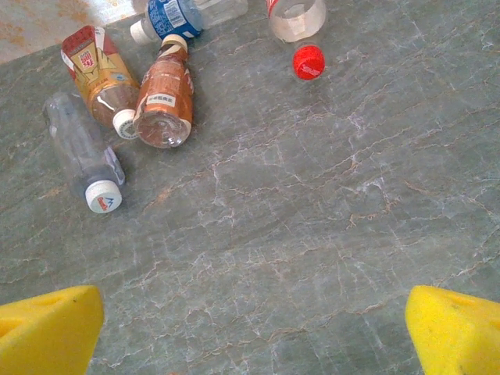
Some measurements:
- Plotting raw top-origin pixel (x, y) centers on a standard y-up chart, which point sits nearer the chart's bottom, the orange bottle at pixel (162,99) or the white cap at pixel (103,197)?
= the orange bottle
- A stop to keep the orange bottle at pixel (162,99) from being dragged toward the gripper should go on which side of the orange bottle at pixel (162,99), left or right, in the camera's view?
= right
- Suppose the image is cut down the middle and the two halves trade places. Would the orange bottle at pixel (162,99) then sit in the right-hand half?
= yes
